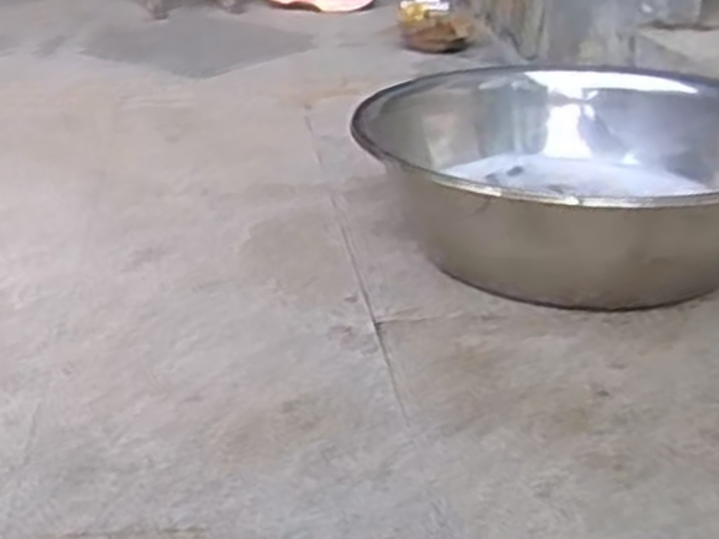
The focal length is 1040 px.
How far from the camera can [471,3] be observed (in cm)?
210.5

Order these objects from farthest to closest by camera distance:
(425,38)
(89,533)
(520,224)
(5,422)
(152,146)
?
1. (425,38)
2. (152,146)
3. (520,224)
4. (5,422)
5. (89,533)

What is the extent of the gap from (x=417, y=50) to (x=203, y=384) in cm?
111.2

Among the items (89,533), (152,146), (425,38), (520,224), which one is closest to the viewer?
(89,533)

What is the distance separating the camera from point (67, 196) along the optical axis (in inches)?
49.90

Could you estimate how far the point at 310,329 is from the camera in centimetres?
95.9

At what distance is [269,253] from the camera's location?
1129mm

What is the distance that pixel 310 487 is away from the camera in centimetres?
73.9

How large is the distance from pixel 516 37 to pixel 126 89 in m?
0.676

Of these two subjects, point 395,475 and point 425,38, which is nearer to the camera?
point 395,475

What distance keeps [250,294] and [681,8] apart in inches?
39.71

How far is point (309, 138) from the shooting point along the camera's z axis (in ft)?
4.772

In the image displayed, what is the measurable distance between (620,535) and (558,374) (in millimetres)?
194

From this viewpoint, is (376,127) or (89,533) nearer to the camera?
(89,533)

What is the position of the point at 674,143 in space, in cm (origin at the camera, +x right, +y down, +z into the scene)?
(35.1, -14.2, 121.3)

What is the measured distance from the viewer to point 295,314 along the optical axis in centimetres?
98.6

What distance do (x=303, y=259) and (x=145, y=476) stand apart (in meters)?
0.399

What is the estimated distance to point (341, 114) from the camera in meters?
1.525

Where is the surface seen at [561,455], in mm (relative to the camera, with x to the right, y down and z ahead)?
(147, 136, 791)

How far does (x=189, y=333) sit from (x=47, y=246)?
0.239m

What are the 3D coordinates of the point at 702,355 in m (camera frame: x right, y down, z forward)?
(0.297, 0.075, 0.953)

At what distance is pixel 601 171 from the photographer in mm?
1172

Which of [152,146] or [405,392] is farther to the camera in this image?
[152,146]
